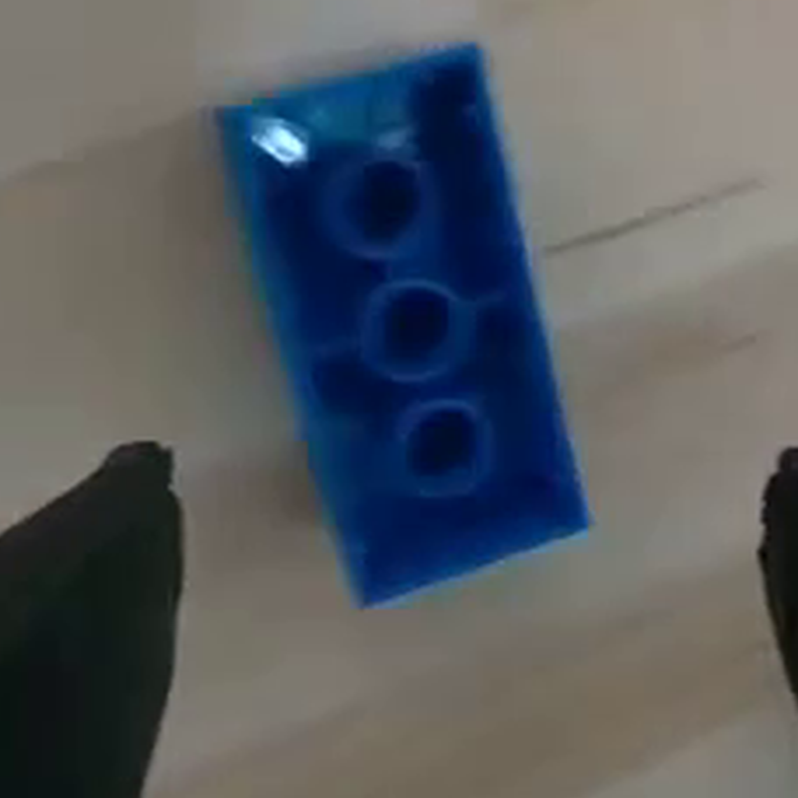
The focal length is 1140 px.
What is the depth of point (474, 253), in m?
0.143
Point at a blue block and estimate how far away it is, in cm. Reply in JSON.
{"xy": [358, 152], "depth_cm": 14.0}
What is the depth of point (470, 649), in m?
0.175
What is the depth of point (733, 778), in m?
0.190
